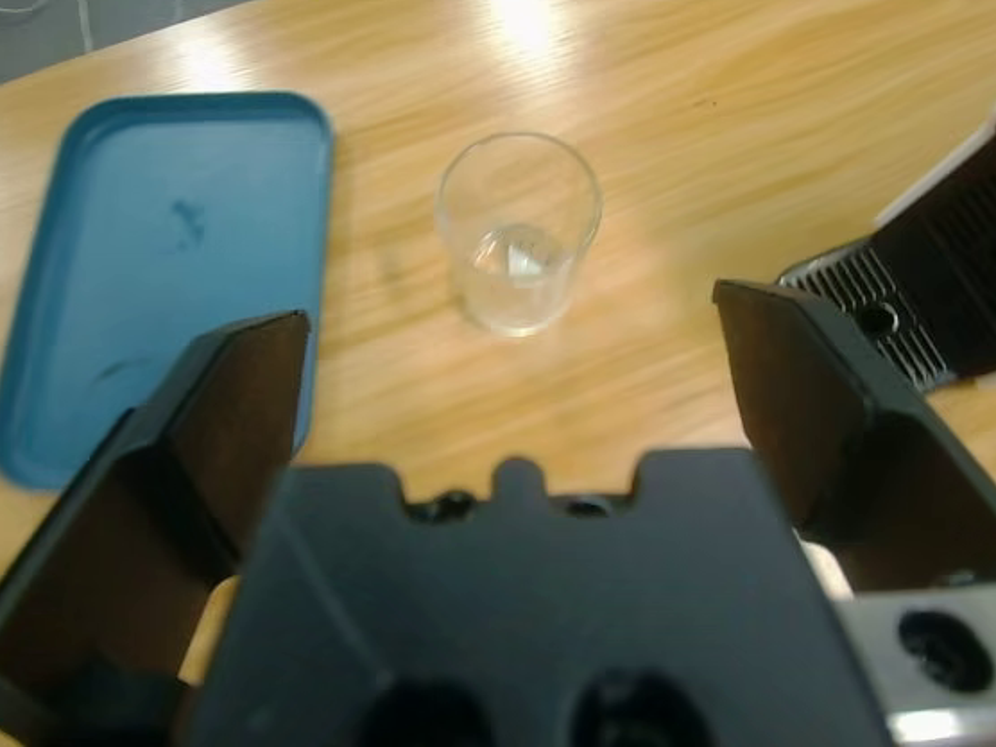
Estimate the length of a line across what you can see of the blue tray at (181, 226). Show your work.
Actual span ≈ 17.4 cm
Edges: (23, 278), (318, 304)
Span in pixels = √((318 − 23)² + (304 − 278)²) = 296 px
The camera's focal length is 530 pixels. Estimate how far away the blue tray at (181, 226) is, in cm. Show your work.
Depth = focal length × actual span / span in pixels = 530 × 17.4 / 296 = 31.2 cm
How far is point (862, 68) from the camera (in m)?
0.344
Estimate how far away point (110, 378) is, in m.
0.292
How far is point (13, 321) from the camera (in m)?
0.294
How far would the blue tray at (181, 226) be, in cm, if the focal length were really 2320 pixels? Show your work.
Depth = focal length × actual span / span in pixels = 2320 × 17.4 / 296 = 136.4 cm
